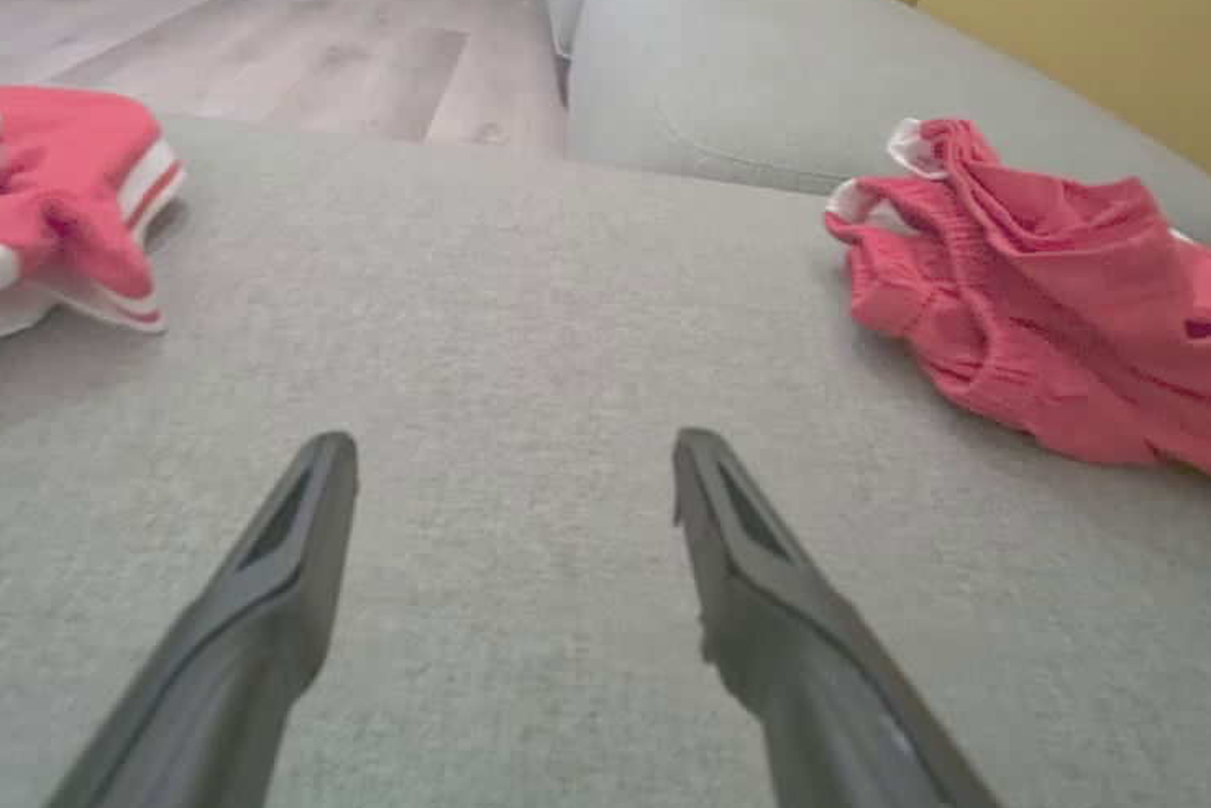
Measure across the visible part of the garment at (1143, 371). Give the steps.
True size ≈ 7.2 cm
Edges: (1100, 463), (1204, 245)
Size in pixels = sqrt((1204 - 1100)^2 + (463 - 245)^2) = 242 px
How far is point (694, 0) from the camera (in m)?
0.989
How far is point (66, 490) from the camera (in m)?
0.189
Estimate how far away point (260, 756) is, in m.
0.074
